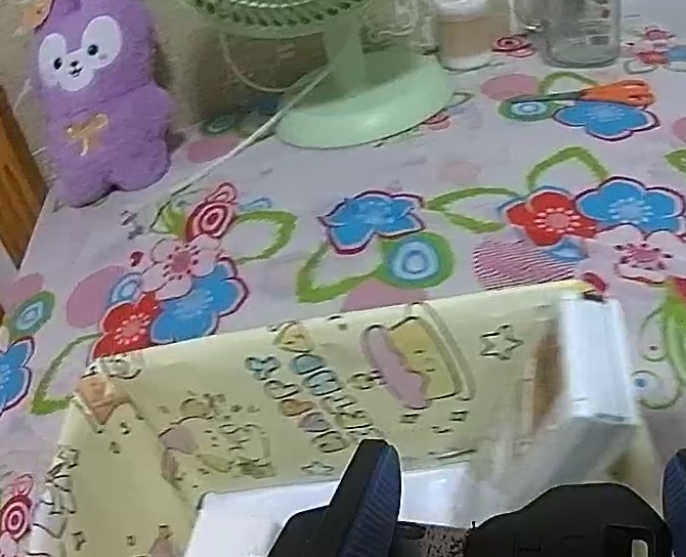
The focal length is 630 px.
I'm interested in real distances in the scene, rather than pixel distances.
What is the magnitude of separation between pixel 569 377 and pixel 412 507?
132 mm

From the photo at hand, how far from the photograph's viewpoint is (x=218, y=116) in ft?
2.16

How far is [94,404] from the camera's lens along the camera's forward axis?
0.23m

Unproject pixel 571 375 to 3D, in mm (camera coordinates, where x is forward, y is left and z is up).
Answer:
(140, -53, -23)

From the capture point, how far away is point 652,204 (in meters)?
0.37

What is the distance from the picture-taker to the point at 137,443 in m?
0.24

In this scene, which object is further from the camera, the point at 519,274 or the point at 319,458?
the point at 519,274

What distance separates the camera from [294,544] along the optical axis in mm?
87

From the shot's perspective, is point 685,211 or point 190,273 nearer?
point 685,211

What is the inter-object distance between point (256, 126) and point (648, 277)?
418mm

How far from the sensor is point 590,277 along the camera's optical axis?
0.33 meters

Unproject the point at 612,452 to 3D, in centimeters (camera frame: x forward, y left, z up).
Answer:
(13.9, -6.4, -4.3)

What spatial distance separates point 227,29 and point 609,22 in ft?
1.15

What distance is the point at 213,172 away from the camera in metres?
0.56

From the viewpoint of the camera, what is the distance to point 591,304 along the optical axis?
6.27 inches

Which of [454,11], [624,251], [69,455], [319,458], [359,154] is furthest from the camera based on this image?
[454,11]

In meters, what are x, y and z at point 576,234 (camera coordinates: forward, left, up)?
(0.370, -0.144, 0.028)

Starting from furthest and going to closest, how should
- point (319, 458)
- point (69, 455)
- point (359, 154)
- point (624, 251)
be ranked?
1. point (359, 154)
2. point (624, 251)
3. point (319, 458)
4. point (69, 455)

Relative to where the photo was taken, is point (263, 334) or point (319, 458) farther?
point (319, 458)

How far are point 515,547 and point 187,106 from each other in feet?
2.07

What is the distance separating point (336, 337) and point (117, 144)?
41.3 cm

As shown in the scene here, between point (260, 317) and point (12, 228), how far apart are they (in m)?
0.42

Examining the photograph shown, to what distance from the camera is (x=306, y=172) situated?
20.18 inches
